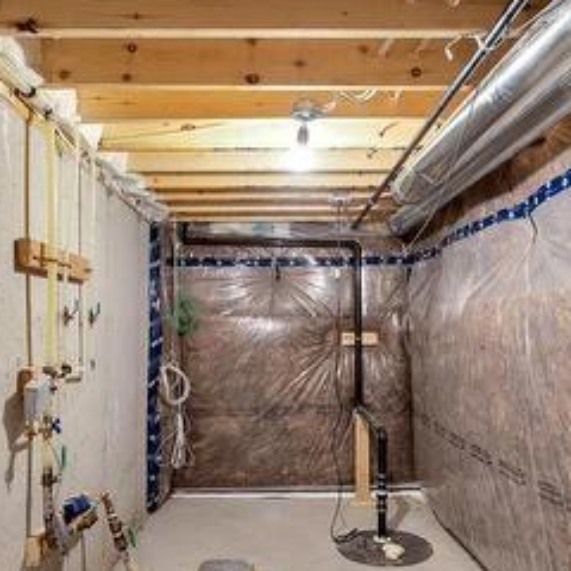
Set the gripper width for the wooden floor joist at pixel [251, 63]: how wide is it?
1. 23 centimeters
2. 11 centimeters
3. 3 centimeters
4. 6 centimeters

1. 23 centimeters

